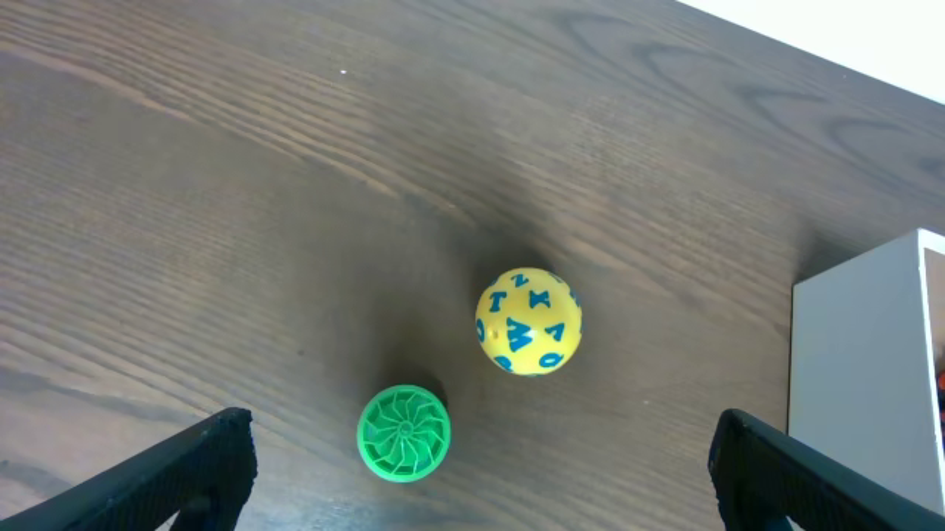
Could you estimate how far the yellow ball is from the gripper's fingertips in each direction? Please give signed x, y, z in millimeters, where the axes are x right, y down, z forward.

(30, -5, 168)

Suppose the fingertips of the gripper sit at the origin. Along the camera axes, x right, y down, z forward, where is the green ribbed disc, in millimeters?

(-39, 50, 170)

